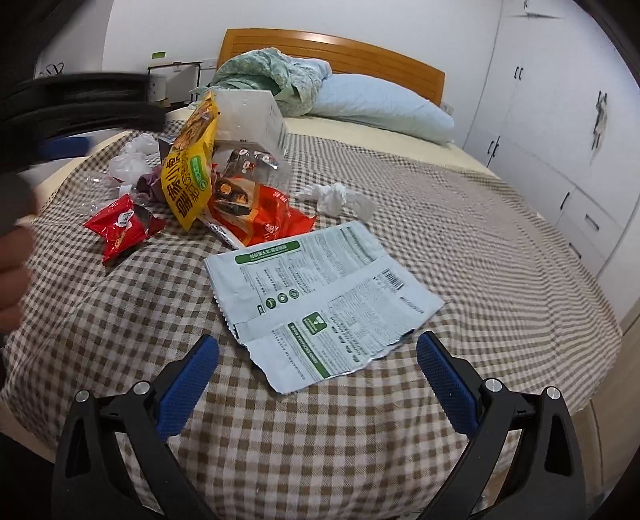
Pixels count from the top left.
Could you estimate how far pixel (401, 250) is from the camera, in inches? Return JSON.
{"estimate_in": 11.0}
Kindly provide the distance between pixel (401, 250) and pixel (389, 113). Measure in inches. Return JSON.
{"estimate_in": 44.7}
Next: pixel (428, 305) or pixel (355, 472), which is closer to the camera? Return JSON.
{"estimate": "pixel (355, 472)"}
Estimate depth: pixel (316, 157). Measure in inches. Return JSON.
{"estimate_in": 19.6}
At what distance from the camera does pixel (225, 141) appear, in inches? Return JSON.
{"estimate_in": 9.9}
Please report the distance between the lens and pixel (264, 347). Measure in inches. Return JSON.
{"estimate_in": 5.8}
